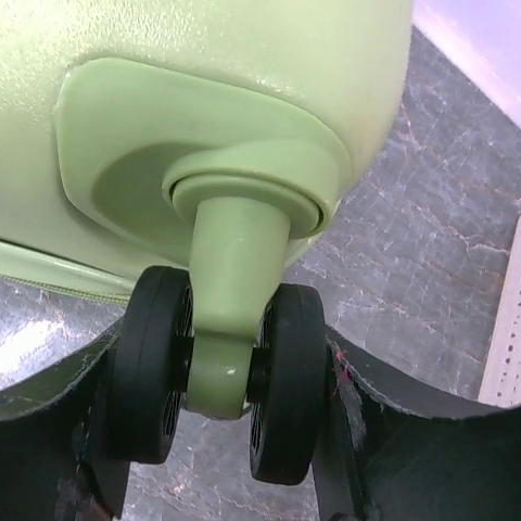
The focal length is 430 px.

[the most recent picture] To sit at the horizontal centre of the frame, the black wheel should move right.
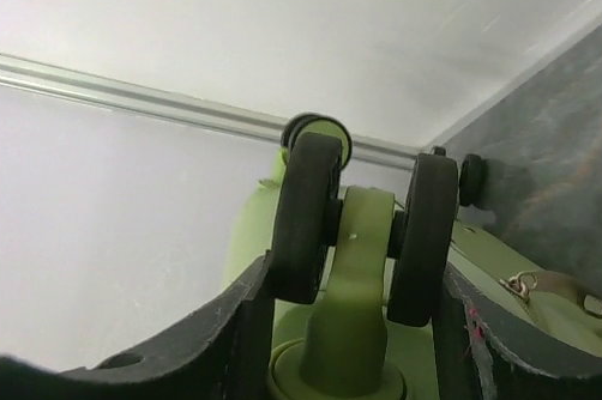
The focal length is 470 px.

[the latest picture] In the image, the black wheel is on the right.
